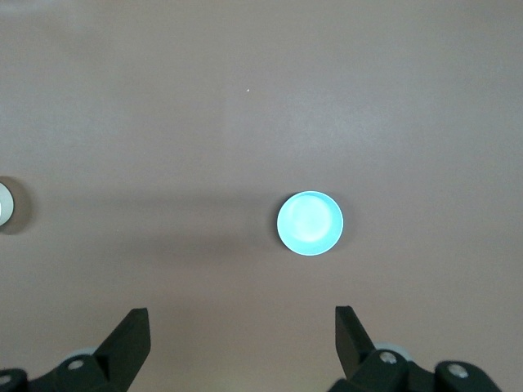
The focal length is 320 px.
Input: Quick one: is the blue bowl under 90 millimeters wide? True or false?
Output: False
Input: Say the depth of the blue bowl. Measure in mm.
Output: 613
